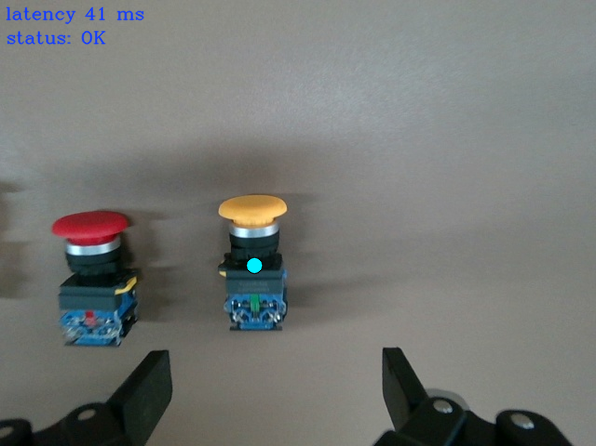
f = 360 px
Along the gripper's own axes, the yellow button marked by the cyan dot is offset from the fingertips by 0.6in left, 1.2in up and 2.0in forward.
